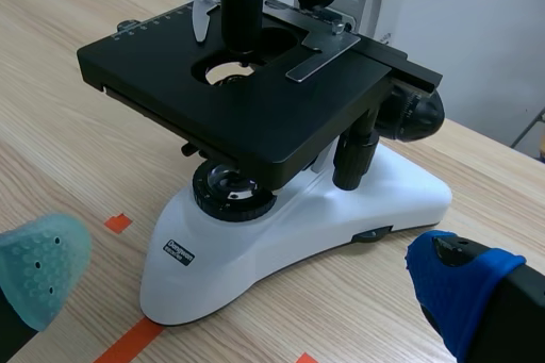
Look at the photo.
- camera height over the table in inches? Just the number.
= 12.1
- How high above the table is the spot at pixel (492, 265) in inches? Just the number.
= 9.5
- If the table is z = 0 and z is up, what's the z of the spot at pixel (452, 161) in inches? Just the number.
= 0.0
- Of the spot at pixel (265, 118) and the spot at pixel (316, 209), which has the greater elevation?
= spot at pixel (265, 118)
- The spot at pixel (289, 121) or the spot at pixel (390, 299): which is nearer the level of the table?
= spot at pixel (390, 299)
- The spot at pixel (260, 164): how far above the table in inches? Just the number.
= 7.2
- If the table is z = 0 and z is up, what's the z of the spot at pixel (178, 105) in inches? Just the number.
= 7.3
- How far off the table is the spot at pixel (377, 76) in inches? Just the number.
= 7.4
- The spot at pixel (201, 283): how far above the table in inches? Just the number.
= 1.9
